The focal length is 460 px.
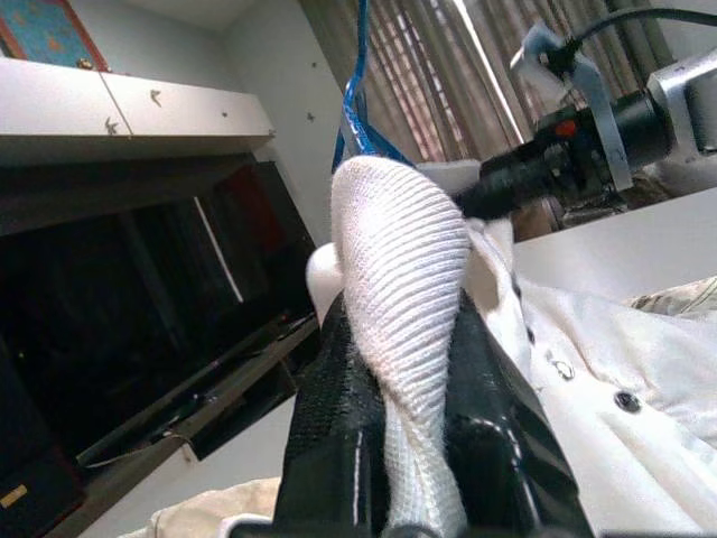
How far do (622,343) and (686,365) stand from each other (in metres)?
0.027

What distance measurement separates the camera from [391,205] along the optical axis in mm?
68

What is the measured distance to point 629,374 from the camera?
0.215m

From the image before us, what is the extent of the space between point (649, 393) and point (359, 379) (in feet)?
0.656

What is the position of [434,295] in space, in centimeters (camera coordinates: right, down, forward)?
(1.0, 0.4, 6.3)

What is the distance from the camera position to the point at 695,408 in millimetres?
197

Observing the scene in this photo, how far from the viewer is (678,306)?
399 millimetres

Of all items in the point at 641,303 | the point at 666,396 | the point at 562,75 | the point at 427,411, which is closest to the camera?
the point at 427,411

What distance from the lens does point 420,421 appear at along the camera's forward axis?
5.7 cm

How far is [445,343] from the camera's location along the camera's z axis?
2.40 inches

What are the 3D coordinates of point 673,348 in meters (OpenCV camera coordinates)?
(0.152, 0.039, 0.219)

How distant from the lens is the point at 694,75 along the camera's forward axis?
0.258 meters

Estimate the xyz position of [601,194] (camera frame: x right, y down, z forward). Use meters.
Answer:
(0.157, -0.048, 0.297)

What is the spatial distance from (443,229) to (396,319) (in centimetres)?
1.5

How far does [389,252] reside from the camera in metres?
0.066

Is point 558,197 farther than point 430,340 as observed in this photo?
Yes

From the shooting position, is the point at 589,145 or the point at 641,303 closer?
the point at 589,145

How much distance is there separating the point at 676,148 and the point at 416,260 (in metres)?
0.290

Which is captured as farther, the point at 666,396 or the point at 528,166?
the point at 528,166

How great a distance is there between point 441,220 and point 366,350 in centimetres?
2.2

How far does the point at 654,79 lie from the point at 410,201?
0.937ft

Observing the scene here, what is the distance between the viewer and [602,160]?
11.15 inches

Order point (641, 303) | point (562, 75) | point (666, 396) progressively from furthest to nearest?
1. point (641, 303)
2. point (562, 75)
3. point (666, 396)
